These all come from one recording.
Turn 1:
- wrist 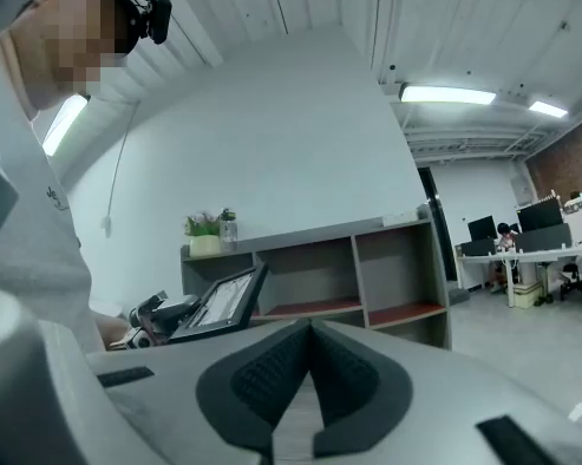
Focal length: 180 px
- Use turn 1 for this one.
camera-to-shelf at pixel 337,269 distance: 60.3 cm
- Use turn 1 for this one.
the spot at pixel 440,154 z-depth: 250.7 cm
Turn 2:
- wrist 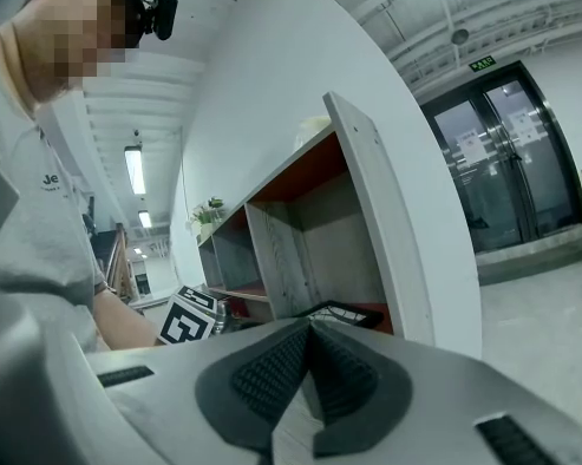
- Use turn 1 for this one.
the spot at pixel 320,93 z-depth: 74.3 cm
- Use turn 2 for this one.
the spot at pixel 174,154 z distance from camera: 222.0 cm
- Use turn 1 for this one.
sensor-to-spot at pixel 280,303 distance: 63.3 cm
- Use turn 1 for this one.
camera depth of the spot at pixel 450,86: 89.9 cm
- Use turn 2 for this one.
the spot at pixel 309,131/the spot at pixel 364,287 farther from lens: The spot at pixel 364,287
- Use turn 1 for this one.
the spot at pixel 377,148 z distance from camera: 63.6 cm
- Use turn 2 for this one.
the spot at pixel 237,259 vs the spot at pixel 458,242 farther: The spot at pixel 237,259
